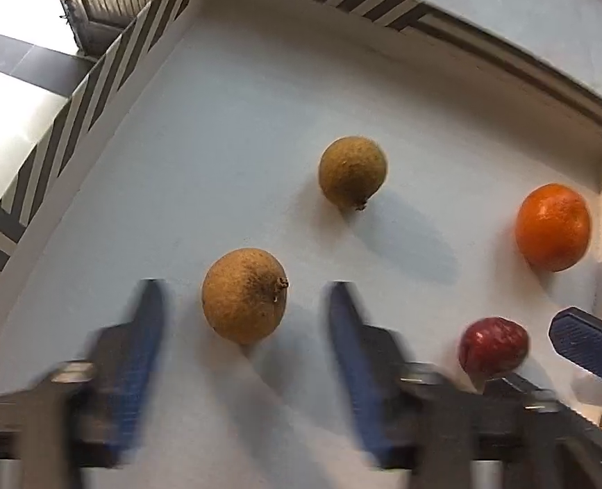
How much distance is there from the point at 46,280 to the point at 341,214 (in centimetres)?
11.1

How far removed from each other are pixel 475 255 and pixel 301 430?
92mm

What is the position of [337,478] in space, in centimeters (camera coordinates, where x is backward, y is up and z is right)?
(-13.0, -8.0, 1.5)

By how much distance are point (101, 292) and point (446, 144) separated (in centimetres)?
14.9

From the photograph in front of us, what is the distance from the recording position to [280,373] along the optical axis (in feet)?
0.452

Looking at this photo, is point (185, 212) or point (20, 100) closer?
point (185, 212)

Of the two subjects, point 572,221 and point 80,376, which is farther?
point 572,221

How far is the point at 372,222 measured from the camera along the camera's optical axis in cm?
15.8

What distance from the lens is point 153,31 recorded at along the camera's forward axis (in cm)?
14.4

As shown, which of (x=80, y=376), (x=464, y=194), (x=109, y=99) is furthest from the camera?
(x=464, y=194)

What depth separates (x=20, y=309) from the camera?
0.128 meters

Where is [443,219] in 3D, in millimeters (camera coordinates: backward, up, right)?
(-163, 9, 56)

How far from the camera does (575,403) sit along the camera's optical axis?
0.146 meters

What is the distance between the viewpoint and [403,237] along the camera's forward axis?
158 mm

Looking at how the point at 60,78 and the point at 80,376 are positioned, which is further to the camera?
the point at 60,78

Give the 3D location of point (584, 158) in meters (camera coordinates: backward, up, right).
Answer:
(-0.181, 0.038, 0.147)

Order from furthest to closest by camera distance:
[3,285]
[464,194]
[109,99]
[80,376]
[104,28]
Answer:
[104,28], [464,194], [109,99], [3,285], [80,376]

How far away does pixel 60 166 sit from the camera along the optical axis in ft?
0.414

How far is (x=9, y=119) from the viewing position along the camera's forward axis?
0.979 m

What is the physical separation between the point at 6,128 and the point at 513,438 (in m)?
1.298

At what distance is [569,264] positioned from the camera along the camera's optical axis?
0.477 ft

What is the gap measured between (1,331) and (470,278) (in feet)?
0.574

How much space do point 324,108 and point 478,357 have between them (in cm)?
11.3
